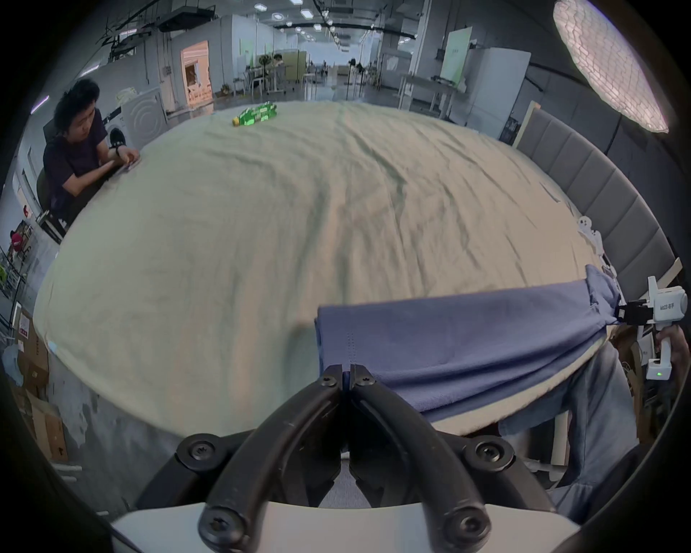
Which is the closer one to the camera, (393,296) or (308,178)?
(393,296)

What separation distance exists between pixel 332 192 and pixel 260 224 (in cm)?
11.1

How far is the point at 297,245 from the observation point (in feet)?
0.705

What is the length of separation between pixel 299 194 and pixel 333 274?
14.0 cm

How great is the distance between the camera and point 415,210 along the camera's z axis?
0.270 meters

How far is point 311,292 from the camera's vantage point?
0.186 meters

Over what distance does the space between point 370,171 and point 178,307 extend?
13.27 inches

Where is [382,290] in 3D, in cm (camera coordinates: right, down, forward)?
(3.5, 1.2, 19.5)

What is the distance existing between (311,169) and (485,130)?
336.5 cm

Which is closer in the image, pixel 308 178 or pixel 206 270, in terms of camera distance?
pixel 206 270

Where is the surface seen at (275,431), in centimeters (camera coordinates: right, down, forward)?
(-2.3, 5.0, 5.2)

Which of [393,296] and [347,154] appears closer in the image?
[393,296]

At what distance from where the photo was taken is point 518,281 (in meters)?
0.224

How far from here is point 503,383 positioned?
0.500 ft

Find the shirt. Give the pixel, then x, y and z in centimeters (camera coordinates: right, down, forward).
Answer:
(448, 349), at (8.8, 6.1, 15.5)

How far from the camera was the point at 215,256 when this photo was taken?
0.647ft

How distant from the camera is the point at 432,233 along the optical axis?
0.814 feet

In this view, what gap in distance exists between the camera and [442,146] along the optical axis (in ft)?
1.551
